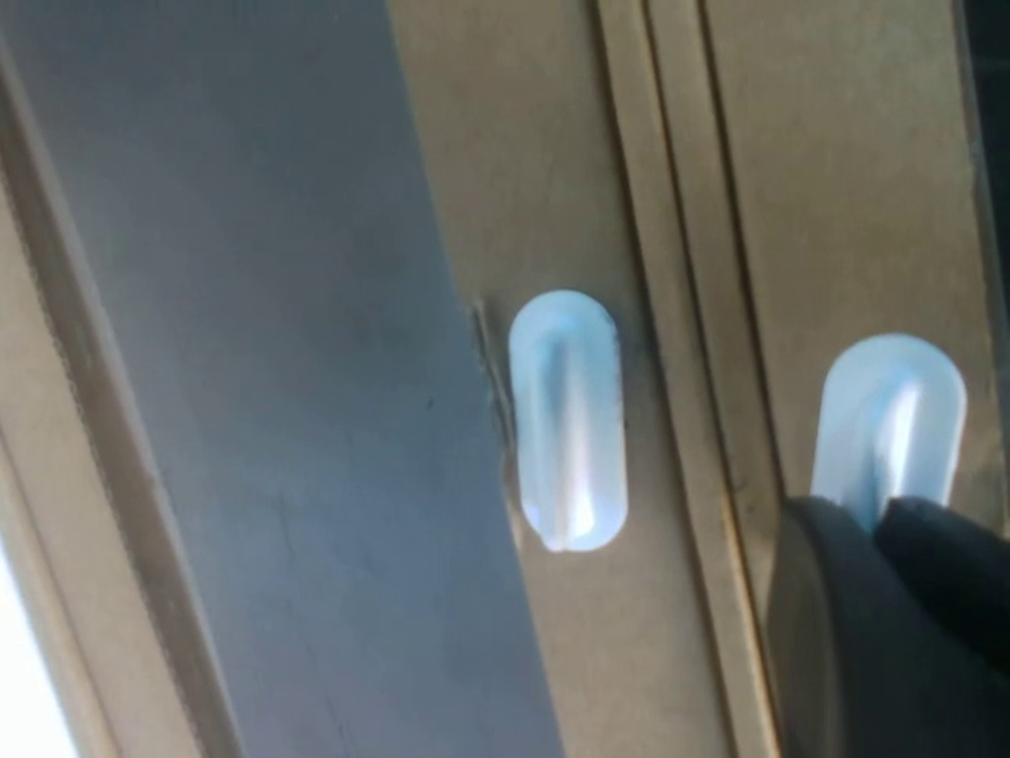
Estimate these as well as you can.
[request] What is the real-world size of the free handle near (568,417) at its longest? Measure in meters.
[reply] 0.041 m.
[request] Hey, how wide's the free handle near (568,417)? Measure in meters.
[reply] 0.016 m.
[request] Need the farther of the gripped handle near (887,417) and the free handle near (568,417) from the camera.
[reply] The free handle.
